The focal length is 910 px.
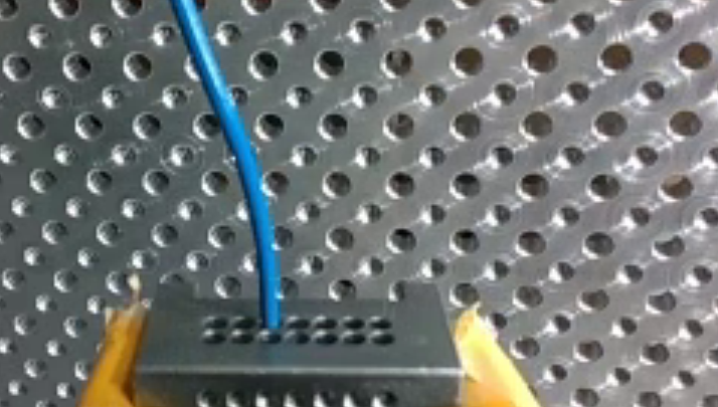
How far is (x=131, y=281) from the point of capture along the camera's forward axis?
12.41 inches

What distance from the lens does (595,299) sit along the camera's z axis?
30.1 cm

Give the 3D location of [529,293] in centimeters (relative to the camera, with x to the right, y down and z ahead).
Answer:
(5.6, 3.0, 30.3)

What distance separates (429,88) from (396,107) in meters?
0.012

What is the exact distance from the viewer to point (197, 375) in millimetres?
111

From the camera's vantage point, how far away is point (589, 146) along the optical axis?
0.274 metres

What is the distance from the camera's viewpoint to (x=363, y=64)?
270 mm

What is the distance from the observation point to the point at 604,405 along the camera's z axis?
0.316 m

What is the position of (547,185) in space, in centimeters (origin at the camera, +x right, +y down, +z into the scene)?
(5.7, -0.5, 28.2)

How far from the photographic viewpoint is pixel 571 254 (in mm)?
291

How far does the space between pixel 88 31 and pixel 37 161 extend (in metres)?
0.051

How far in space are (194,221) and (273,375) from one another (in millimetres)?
194

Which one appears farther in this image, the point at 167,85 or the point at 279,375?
the point at 167,85

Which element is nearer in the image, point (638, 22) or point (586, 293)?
point (638, 22)

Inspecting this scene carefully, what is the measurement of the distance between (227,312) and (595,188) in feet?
0.603

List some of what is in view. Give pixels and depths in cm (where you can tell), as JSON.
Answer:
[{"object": "connector", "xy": [297, 351], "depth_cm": 11.6}, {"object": "blue cable", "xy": [224, 85]}]

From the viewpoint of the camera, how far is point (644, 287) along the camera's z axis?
0.294 metres

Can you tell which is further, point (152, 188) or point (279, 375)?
point (152, 188)
